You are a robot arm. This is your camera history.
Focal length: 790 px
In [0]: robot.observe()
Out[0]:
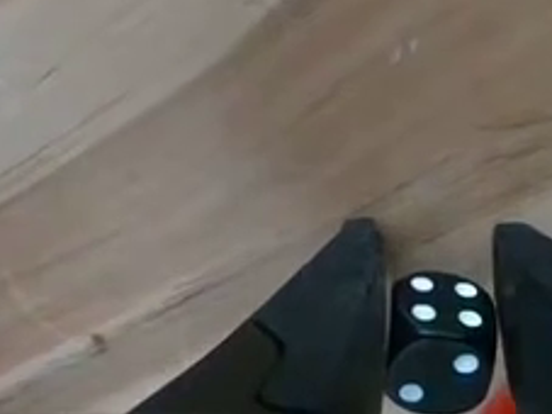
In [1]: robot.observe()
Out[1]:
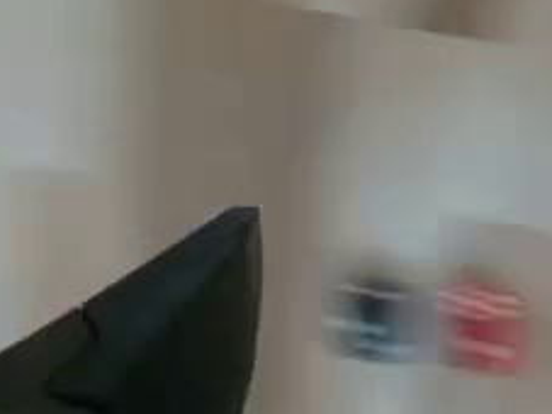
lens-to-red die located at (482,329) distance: 7.2 inches
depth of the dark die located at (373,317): 7.4 inches
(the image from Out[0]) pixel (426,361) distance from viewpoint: 3.6 inches
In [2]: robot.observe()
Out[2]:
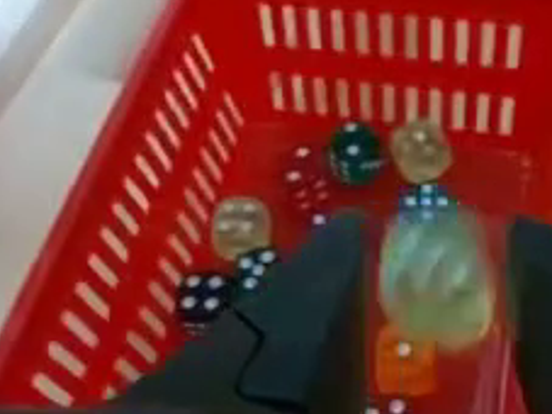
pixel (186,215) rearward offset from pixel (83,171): 1.4 inches
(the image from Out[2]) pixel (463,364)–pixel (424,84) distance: 3.1 inches
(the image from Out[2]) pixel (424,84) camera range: 8.8 inches
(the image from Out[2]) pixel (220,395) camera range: 2.5 inches
